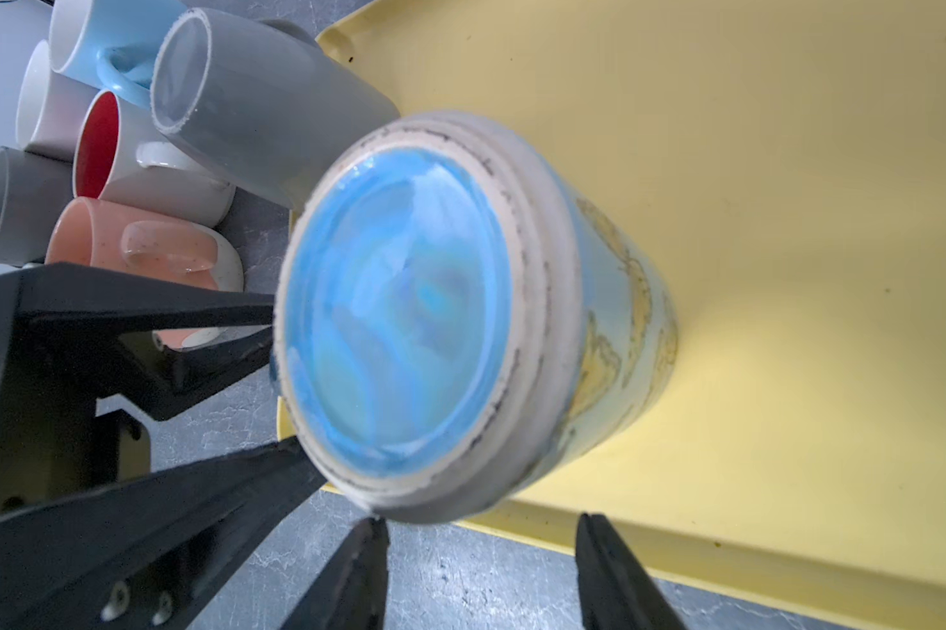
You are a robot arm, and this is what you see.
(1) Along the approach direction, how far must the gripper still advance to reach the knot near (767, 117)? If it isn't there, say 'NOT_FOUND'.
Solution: NOT_FOUND
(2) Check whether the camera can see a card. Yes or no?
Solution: no
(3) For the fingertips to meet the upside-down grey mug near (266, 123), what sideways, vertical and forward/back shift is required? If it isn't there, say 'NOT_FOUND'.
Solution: left by 4 inches; up by 3 inches; forward by 6 inches
